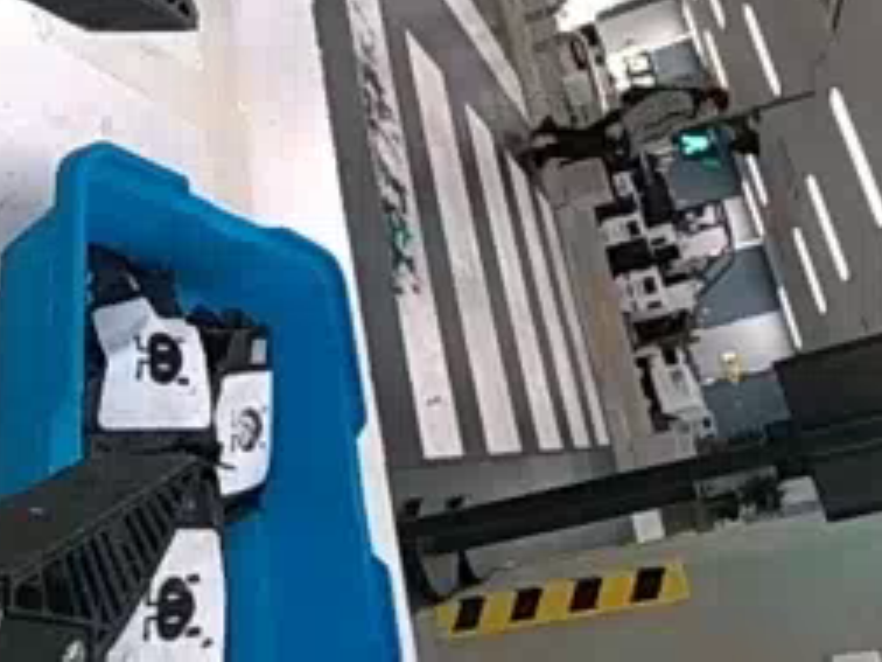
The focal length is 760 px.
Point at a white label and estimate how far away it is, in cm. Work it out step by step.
Pixel: (155, 387)
Edges: (148, 302), (156, 428)
Apparent size = sqrt((156 - 148)**2 + (428 - 302)**2) = 126 px
Physical size ~ 6.0 cm
Distance = focal length * physical size / apparent size = 760 * 6.0 / 126 = 36.2 cm
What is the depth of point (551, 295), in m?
5.763
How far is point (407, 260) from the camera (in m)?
3.080
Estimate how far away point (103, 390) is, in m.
0.333
